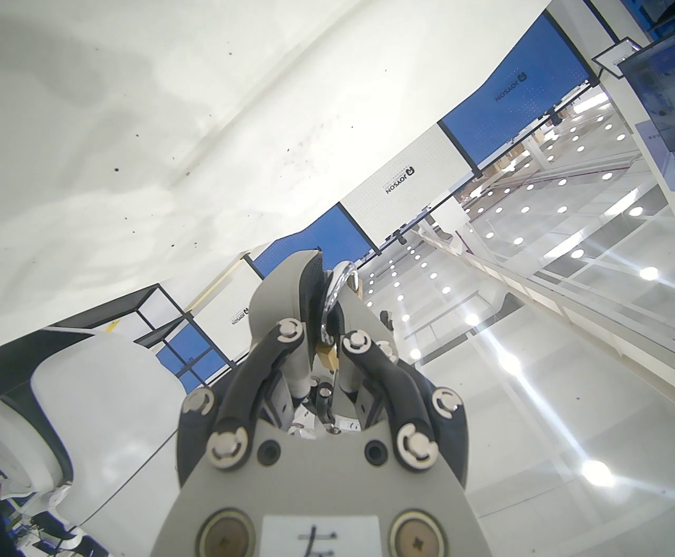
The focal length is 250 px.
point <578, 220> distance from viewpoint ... 5.527 m.
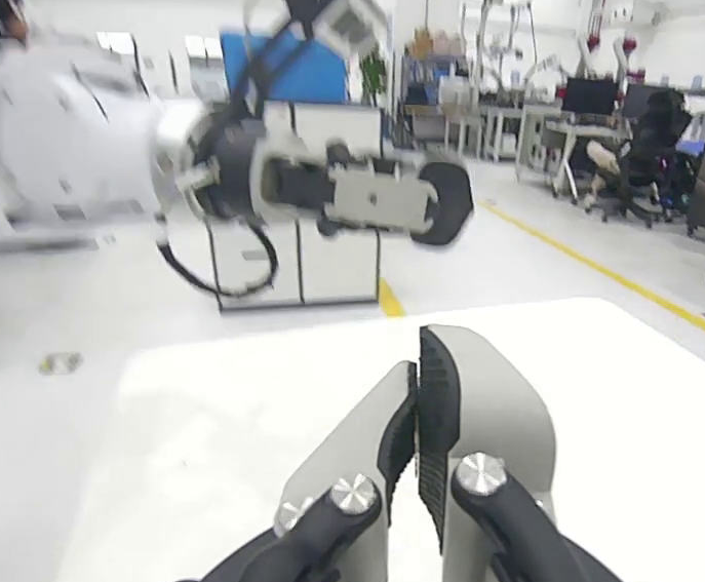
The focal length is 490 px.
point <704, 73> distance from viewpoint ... 6.251 m.
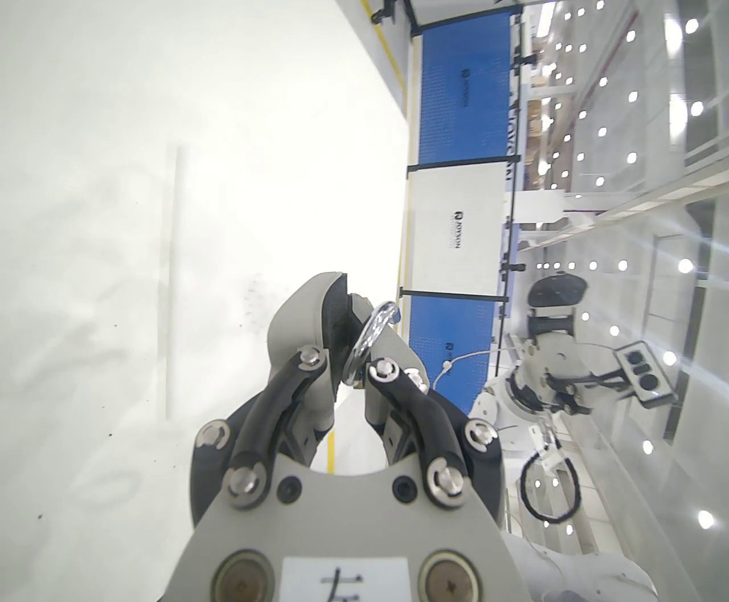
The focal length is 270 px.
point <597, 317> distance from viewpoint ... 6.096 m.
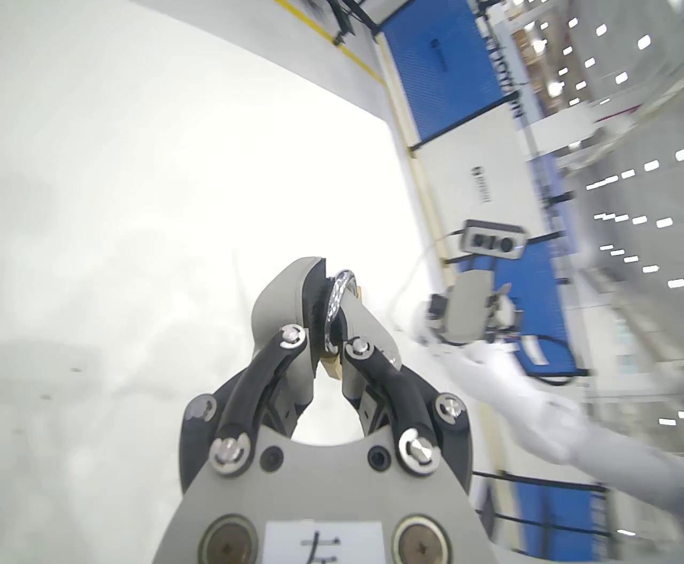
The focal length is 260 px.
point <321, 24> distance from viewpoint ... 2.071 m.
